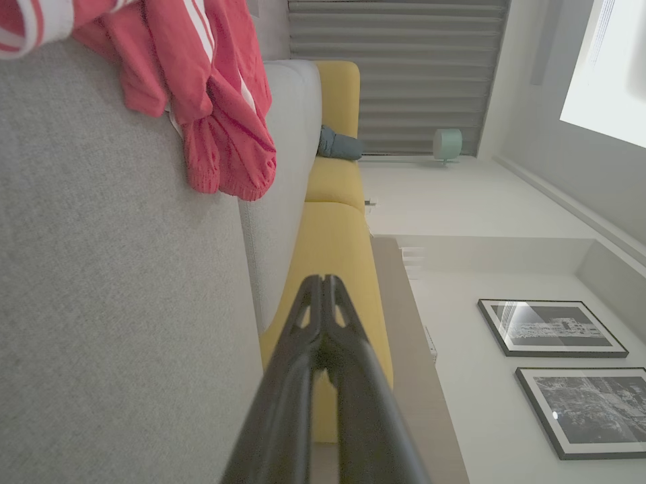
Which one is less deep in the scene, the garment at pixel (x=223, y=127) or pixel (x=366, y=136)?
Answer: The garment at pixel (x=223, y=127).
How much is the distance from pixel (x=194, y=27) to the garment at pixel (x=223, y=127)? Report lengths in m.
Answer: 0.082 metres.
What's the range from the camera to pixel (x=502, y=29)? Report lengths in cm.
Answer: 321.6 centimetres.
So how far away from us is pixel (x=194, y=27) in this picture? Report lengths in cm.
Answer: 19.1 centimetres.
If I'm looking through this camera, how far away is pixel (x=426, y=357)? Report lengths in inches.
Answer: 49.2 inches.
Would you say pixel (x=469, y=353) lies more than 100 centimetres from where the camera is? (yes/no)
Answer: Yes.
